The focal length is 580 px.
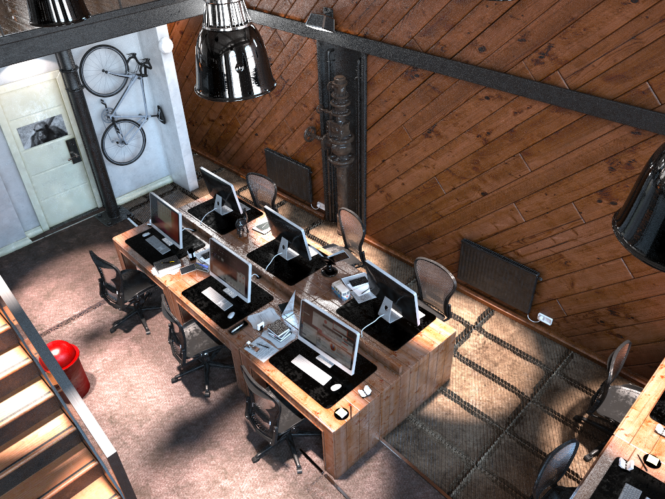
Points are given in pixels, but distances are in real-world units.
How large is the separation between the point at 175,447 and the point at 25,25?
473 cm

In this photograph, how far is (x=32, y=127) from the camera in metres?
8.12

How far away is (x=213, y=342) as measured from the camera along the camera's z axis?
6220 mm

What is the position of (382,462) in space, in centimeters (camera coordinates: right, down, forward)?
(47, 203, 550)

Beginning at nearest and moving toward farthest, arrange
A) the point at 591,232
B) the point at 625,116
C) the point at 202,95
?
the point at 202,95
the point at 625,116
the point at 591,232

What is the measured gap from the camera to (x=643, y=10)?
180 inches

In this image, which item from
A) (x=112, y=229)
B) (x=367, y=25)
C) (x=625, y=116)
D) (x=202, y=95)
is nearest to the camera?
(x=202, y=95)

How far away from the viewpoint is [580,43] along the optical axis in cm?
504

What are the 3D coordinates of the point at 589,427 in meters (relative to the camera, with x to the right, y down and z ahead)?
(2.56, 1.78, 5.75)

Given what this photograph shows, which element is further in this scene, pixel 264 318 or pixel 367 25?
pixel 367 25

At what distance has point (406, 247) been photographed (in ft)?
25.9

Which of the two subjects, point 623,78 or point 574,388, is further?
point 574,388

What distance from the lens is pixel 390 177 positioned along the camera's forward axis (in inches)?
295

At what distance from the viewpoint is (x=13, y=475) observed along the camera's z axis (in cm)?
464

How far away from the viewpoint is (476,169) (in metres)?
6.45

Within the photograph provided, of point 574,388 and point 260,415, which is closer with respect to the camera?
point 260,415

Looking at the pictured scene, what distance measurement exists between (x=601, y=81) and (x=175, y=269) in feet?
16.0

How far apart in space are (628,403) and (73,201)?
8.04 m

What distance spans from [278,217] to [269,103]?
2.70 m

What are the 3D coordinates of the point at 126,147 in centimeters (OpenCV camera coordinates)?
(-327, -161, 913)

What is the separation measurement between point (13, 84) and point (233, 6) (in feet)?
20.4

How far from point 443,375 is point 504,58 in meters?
3.28

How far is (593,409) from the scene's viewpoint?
5.29 meters
